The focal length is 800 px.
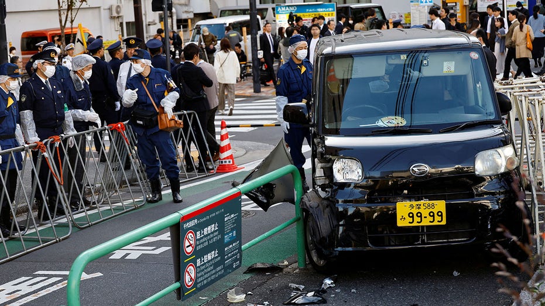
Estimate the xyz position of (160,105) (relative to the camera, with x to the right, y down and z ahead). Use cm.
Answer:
(-134, -57, 961)

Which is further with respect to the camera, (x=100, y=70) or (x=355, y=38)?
(x=100, y=70)

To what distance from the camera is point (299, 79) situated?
9.84 meters

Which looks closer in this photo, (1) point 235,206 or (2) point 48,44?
(1) point 235,206

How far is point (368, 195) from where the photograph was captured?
19.6ft

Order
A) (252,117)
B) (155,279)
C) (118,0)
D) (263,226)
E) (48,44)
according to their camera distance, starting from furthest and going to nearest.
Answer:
(118,0)
(252,117)
(48,44)
(263,226)
(155,279)

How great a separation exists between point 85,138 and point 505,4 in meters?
22.9

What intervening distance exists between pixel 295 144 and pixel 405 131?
365cm

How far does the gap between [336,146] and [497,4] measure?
2135 centimetres

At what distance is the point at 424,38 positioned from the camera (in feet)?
23.1

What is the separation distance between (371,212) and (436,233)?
1.69ft

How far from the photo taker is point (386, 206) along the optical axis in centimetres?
591

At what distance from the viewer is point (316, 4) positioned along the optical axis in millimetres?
25672

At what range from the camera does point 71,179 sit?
382 inches

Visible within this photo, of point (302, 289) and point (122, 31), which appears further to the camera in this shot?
point (122, 31)

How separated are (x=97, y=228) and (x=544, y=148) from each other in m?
4.81

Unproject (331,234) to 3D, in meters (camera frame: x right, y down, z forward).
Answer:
(0.44, 0.61, 6.05)

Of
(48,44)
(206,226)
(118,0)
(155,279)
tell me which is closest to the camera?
(206,226)

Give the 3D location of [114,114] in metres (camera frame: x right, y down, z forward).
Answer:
(-2.52, -0.61, 12.84)

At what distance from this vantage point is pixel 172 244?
495 cm

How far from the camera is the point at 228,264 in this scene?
562cm

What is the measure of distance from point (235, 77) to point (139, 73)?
28.9ft

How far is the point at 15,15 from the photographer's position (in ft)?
116
